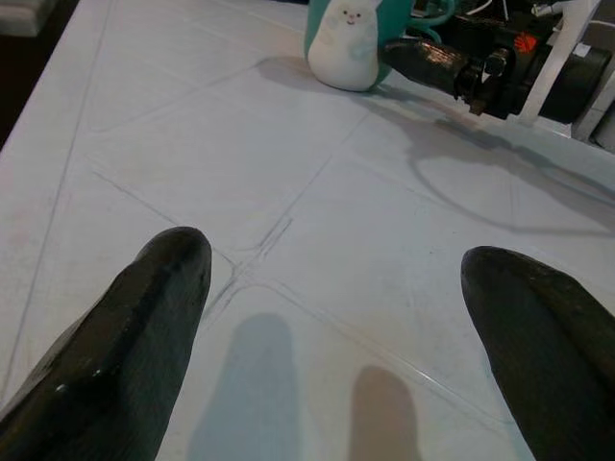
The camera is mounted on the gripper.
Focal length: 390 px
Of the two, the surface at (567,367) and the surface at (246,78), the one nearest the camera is the surface at (567,367).
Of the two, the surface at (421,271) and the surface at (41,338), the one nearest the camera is the surface at (41,338).
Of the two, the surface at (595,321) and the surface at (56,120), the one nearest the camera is the surface at (595,321).
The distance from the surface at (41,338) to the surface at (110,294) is 0.064 m.
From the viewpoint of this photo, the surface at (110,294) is 0.067 m away.
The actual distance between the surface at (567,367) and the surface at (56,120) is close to 0.232 m.
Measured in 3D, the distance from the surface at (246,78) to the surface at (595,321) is 0.279 m.
